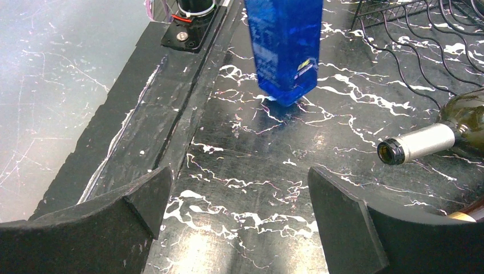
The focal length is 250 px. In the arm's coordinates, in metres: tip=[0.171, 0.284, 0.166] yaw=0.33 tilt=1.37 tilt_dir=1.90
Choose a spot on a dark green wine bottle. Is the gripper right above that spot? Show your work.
Dark green wine bottle: pixel (456, 132)
Spot straight below the gripper: (243, 219)
Error right in the image ≈ 0.222 m
Error up in the image ≈ 0.070 m
Image right, in the arm's axes = (cos(yaw), sin(yaw)) = (cos(0.33), sin(0.33)) = (0.946, 0.324)
Image up, in the arm's axes = (-sin(yaw), cos(yaw)) = (-0.324, 0.946)
Move = error right × image right + error up × image up = 0.222 × (0.946, 0.324) + 0.070 × (-0.324, 0.946) = (0.187, 0.138) m
Target = tip + move = (0.171, 0.284) + (0.187, 0.138) = (0.358, 0.422) m
Distance to move = √(0.187² + 0.138²) = 0.232 m
Lined up (within 0.02 m)? 0.232 ≥ 0.02, so no
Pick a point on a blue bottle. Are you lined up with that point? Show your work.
Blue bottle: pixel (285, 20)
Spot straight below the gripper: (243, 219)
Error right in the image ≈ 0.045 m
Error up in the image ≈ 0.159 m
Image right, in the arm's axes = (cos(yaw), sin(yaw)) = (cos(0.33), sin(0.33)) = (0.946, 0.324)
Image up, in the arm's axes = (-sin(yaw), cos(yaw)) = (-0.324, 0.946)
Move = error right × image right + error up × image up = 0.045 × (0.946, 0.324) + 0.159 × (-0.324, 0.946) = (-0.009, 0.165) m
Target = tip + move = (0.171, 0.284) + (-0.009, 0.165) = (0.162, 0.449) m
Distance to move = √((-0.009)² + 0.165²) = 0.165 m
Lined up (within 0.02 m)? 0.165 ≥ 0.02, so no
